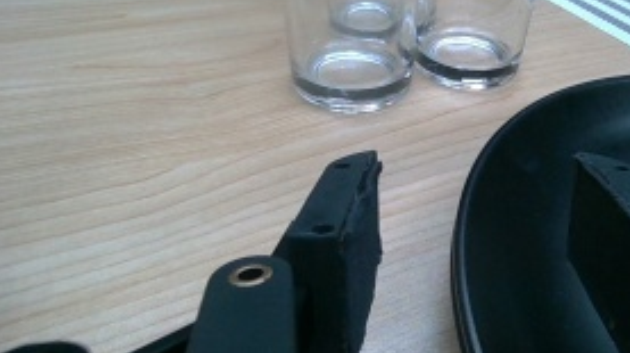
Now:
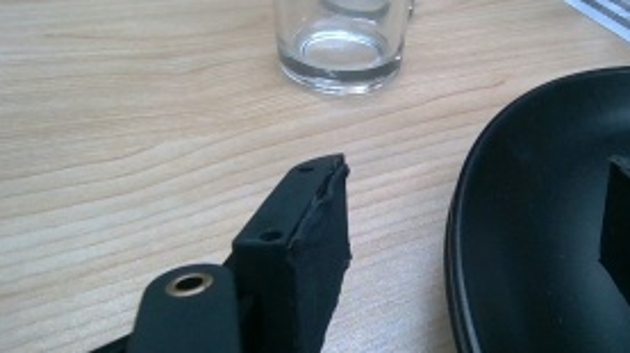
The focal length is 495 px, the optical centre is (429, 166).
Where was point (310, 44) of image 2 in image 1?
[323, 65]
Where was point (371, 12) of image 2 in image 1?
[381, 32]
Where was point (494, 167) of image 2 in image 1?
[499, 178]
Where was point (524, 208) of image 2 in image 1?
[530, 217]
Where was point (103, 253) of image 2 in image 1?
[126, 272]
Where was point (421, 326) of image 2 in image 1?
[432, 336]
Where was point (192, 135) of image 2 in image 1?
[209, 157]
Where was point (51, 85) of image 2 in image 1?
[77, 113]
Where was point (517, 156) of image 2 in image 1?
[522, 166]
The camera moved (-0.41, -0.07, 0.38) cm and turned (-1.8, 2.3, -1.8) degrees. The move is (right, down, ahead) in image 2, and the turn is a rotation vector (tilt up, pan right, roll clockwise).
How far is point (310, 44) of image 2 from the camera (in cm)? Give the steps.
In image 1: (323, 65)
Lens distortion: small
Without the rotation = (323, 65) rotated by (1.8, -2.3, 1.8) degrees = (305, 44)
Shift in x = 305 - 310 = -5 px, too small to triangulate
Depth ≈ 20.4 cm
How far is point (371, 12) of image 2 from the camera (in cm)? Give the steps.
In image 1: (381, 32)
Lens distortion: small
Without the rotation = (381, 32) rotated by (1.8, -2.3, 1.8) degrees = (365, 13)
Shift in x = 365 - 371 = -6 px, too small to triangulate
Depth ≈ 19.7 cm
